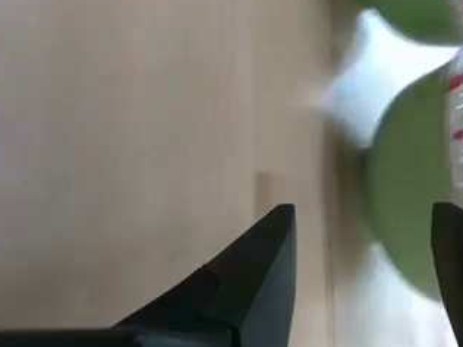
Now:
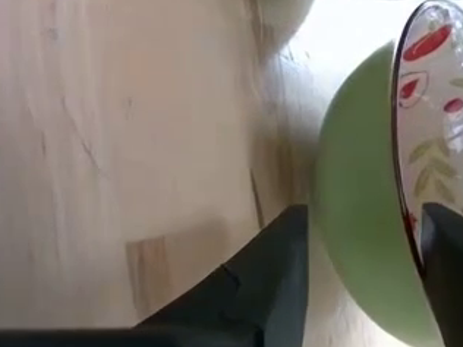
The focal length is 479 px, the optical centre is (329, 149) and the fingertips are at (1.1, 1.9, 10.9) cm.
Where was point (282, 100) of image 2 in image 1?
[341, 108]
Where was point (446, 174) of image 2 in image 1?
[448, 187]
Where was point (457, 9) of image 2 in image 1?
out of view
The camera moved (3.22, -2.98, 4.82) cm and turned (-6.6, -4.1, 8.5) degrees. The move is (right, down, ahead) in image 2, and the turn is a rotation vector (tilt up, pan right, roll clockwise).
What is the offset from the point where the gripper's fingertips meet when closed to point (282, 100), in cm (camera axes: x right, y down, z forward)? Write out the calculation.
In image 1: (341, 108)
Lens distortion: small
With the camera's turn undone = (341, 108) rotated by (6.6, 4.1, -8.5) degrees = (365, 48)
Parallax in x = 365 − 282 = 83 px
Pixels from centre = 365 − 329 = 36 px
Depth = (focal length × move right − pixels from centre × move ahead) / parallax = (479 × 3.22 − 36 × 4.82) / 83 = (1542.38 − 173.52) / 83 = 1368.86 / 83 = 16.5 cm
Right of the camera = (x − centre x) × depth / focal length = (282 − 329) × 16.5 / 479 = -1.6 cm
Down from the camera = (y − centre y) × depth / focal length = (100 − 149) × 16.5 / 479 = -1.7 cm
From the fingertips = (right, down, depth) − fingertips = (-1.6, -1.7, 16.5) − (1.1, 1.9, 10.9) = (-2.7, -3.6, 5.6) cm
Would closing now pinch that exact spot? no
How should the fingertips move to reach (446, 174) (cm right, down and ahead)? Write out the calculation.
In image 1: (448, 187)
Lens distortion: small
With the camera's turn undone = (448, 187) rotated by (6.6, 4.1, -8.5) degrees = (485, 111)
Parallax in y = 111 − 174 = -63 px
Pixels from centre = 111 − 149 = -38 px
Depth = (focal length × move down − pixels from centre × move ahead) / parallax = (479 × (-2.98) − (-38) × 4.82) / (-63) = (-1427.42 − (-183.16)) / (-63) = -1244.26 / (-63) = 19.8 cm
Right of the camera = (x − centre x) × depth / focal length = (446 − 329) × 19.8 / 479 = 4.8 cm
Down from the camera = (y − centre y) × depth / focal length = (174 − 149) × 19.8 / 479 = 1.0 cm
From the fingertips = (right, down, depth) − fingertips = (4.8, 1.0, 19.8) − (1.1, 1.9, 10.9) = (3.7, -0.9, 8.9) cm
Would closing now pinch that exact spot? no
